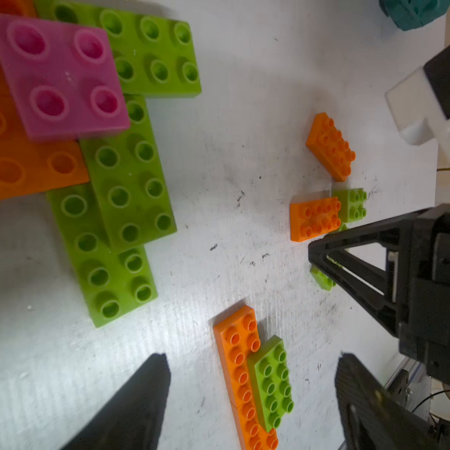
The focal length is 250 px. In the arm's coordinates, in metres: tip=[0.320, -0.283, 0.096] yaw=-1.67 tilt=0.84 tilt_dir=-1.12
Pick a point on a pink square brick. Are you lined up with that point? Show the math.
Pink square brick: at (56, 57)
Where the gripper would land if lowered vertically: (163, 307)
Gap right in the image ≈ -0.052 m
Gap up in the image ≈ 0.100 m
Image right, in the arm's axes = (cos(yaw), sin(yaw)) = (cos(-1.67), sin(-1.67)) = (-0.099, -0.995)
Image up, in the arm's axes = (-sin(yaw), cos(yaw)) = (0.995, -0.099)
Move = gap right · image right + gap up · image up = -0.052 · (-0.099, -0.995) + 0.100 · (0.995, -0.099) = (0.105, 0.042) m
Goal = tip + move = (0.320, -0.283) + (0.105, 0.042) = (0.425, -0.241) m
Distance to move = √(0.105² + 0.042²) = 0.113 m
Lined up (within 0.02 m)? 0.113 ≥ 0.02, so no
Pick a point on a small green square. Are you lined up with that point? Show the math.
Small green square: at (268, 369)
Where the gripper would land if lowered vertically: (163, 307)
Gap right in the image ≈ 0.070 m
Gap up in the image ≈ -0.058 m
Image right, in the arm's axes = (cos(yaw), sin(yaw)) = (cos(-1.67), sin(-1.67)) = (-0.099, -0.995)
Image up, in the arm's axes = (-sin(yaw), cos(yaw)) = (0.995, -0.099)
Move = gap right · image right + gap up · image up = 0.070 · (-0.099, -0.995) + (-0.058) · (0.995, -0.099) = (-0.065, -0.064) m
Goal = tip + move = (0.320, -0.283) + (-0.065, -0.064) = (0.255, -0.347) m
Distance to move = √((-0.065)² + (-0.064)²) = 0.091 m
Lined up (within 0.02 m)? 0.091 ≥ 0.02, so no
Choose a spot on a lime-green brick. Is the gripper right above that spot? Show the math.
Lime-green brick: at (150, 42)
Where the gripper would land if lowered vertically: (163, 307)
Gap right in the image ≈ -0.015 m
Gap up in the image ≈ 0.125 m
Image right, in the arm's axes = (cos(yaw), sin(yaw)) = (cos(-1.67), sin(-1.67)) = (-0.099, -0.995)
Image up, in the arm's axes = (-sin(yaw), cos(yaw)) = (0.995, -0.099)
Move = gap right · image right + gap up · image up = -0.015 · (-0.099, -0.995) + 0.125 · (0.995, -0.099) = (0.126, 0.003) m
Goal = tip + move = (0.320, -0.283) + (0.126, 0.003) = (0.446, -0.280) m
Distance to move = √(0.126² + 0.003²) = 0.126 m
Lined up (within 0.02 m)? 0.126 ≥ 0.02, so no
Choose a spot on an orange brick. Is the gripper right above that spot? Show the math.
Orange brick: at (328, 146)
Where the gripper would land if lowered vertically: (163, 307)
Gap right in the image ≈ 0.147 m
Gap up in the image ≈ 0.108 m
Image right, in the arm's axes = (cos(yaw), sin(yaw)) = (cos(-1.67), sin(-1.67)) = (-0.099, -0.995)
Image up, in the arm's axes = (-sin(yaw), cos(yaw)) = (0.995, -0.099)
Move = gap right · image right + gap up · image up = 0.147 · (-0.099, -0.995) + 0.108 · (0.995, -0.099) = (0.093, -0.157) m
Goal = tip + move = (0.320, -0.283) + (0.093, -0.157) = (0.413, -0.440) m
Distance to move = √(0.093² + (-0.157)²) = 0.182 m
Lined up (within 0.02 m)? 0.182 ≥ 0.02, so no
